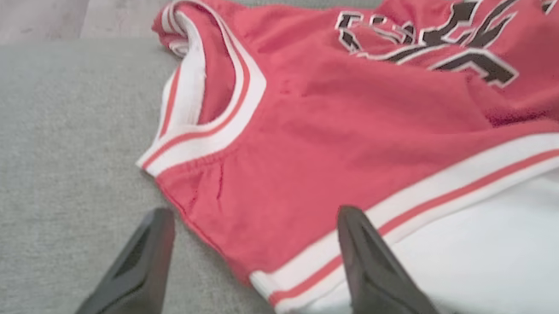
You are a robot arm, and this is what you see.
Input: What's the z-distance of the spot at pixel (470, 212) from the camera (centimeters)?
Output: Its depth is about 16 centimeters.
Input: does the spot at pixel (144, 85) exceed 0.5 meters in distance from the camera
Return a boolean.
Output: false
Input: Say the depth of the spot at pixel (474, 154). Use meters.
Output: Looks like 0.18 meters.
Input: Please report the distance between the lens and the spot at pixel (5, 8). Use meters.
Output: 1.25 meters, roughly.
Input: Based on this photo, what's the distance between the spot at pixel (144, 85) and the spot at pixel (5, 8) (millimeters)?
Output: About 1335 millimeters, straight-line.
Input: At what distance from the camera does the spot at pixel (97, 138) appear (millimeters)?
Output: Estimated at 196 millimeters.
